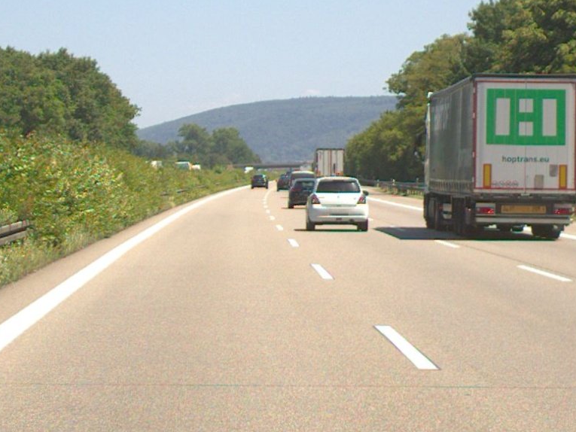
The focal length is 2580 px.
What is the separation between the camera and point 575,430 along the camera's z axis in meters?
15.5

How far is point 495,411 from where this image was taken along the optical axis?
1669cm

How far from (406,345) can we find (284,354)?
165 cm

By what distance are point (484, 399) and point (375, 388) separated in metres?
0.98

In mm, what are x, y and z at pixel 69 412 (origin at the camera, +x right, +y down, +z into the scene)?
(-1372, 1233, 16230)

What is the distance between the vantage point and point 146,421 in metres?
15.7

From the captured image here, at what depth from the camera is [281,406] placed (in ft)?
55.2

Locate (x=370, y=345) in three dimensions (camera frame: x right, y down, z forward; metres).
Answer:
(0.73, 1.14, 22.84)

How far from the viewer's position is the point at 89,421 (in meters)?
15.6

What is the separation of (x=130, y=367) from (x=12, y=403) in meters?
3.33

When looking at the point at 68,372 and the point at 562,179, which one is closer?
the point at 68,372

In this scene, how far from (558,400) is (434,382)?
5.28 feet

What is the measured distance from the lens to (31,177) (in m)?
43.6

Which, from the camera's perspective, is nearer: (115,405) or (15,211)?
(115,405)

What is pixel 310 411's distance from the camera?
16.5 meters

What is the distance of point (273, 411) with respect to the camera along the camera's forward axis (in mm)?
16566

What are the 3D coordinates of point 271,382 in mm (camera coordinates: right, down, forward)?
(-122, 1202, 18686)

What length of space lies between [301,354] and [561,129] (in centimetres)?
4014

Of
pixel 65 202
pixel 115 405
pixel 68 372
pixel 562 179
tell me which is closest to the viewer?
pixel 115 405

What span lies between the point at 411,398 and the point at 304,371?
2195 mm

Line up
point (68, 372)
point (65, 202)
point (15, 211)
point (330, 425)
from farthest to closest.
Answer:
point (65, 202)
point (15, 211)
point (68, 372)
point (330, 425)

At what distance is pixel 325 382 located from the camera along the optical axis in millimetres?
18883

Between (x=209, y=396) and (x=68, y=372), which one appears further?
(x=68, y=372)
